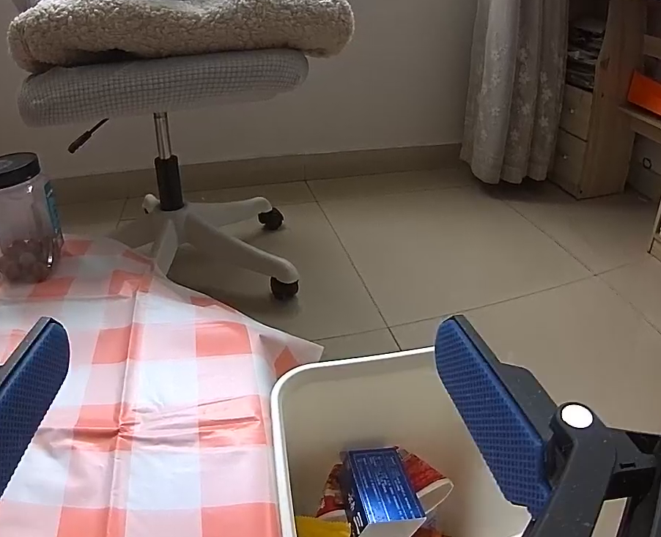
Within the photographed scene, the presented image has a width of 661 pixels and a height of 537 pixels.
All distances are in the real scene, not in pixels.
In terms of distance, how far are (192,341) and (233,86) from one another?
378 mm

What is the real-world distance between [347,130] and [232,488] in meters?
1.315

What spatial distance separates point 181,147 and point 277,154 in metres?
0.315

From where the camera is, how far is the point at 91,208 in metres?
1.291

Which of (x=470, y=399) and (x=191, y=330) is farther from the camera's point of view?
(x=191, y=330)

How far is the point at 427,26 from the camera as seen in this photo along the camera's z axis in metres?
1.339

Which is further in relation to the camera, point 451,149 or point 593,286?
point 451,149

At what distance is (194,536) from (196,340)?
221 millimetres

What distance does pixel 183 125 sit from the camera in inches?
51.30

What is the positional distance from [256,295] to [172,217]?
0.244 m

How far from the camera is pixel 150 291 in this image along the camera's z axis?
20.15 inches

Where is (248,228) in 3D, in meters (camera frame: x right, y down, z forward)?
(-0.223, -0.108, 1.207)

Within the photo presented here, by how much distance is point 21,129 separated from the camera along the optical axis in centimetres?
113.3

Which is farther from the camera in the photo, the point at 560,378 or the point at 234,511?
the point at 560,378

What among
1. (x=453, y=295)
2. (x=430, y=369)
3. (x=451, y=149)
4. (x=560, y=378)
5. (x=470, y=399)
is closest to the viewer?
(x=470, y=399)

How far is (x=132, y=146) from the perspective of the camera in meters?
1.286

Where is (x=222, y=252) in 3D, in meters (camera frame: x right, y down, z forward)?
(-0.223, -0.032, 0.918)

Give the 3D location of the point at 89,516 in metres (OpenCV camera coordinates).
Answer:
(-0.168, 0.197, 0.269)

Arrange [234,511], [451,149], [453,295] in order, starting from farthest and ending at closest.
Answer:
1. [451,149]
2. [453,295]
3. [234,511]

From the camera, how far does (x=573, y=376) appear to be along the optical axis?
756mm

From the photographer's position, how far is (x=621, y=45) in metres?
1.147

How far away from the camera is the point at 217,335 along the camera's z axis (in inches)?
18.28

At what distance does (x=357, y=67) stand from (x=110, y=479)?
1360 millimetres
